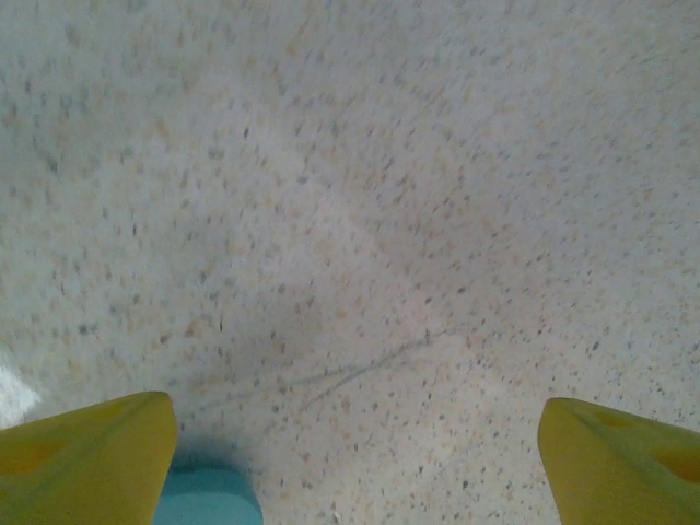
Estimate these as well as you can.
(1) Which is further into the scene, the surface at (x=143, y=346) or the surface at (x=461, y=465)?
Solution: The surface at (x=461, y=465) is farther.
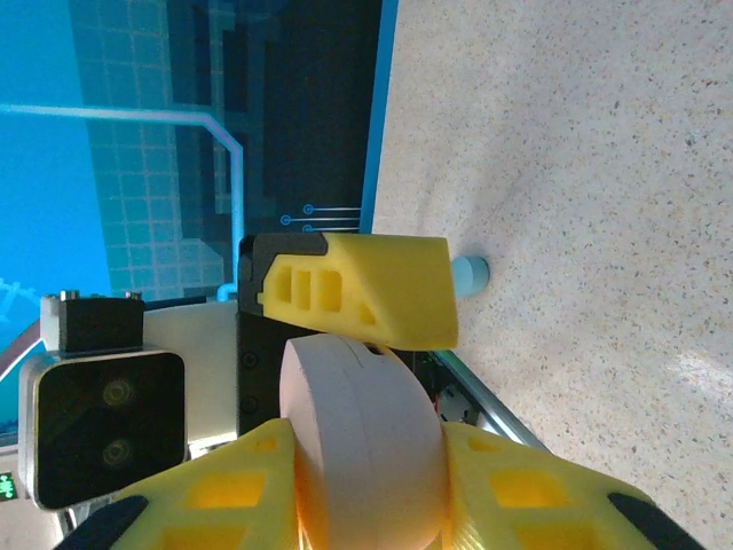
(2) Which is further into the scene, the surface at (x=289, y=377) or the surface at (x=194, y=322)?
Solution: The surface at (x=194, y=322) is farther.
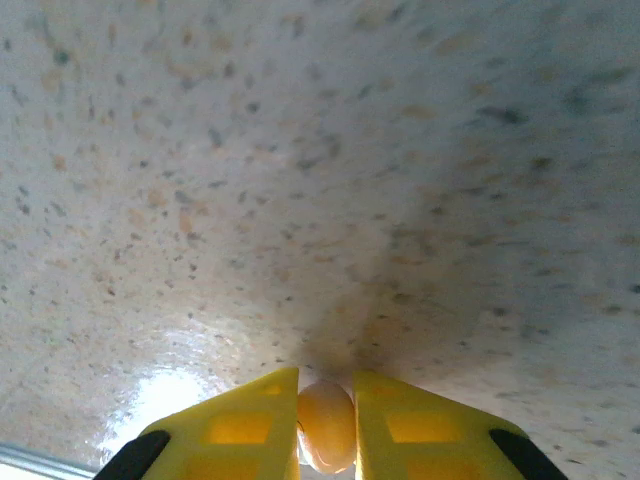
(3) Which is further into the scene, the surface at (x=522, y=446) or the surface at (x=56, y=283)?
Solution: The surface at (x=56, y=283) is farther.
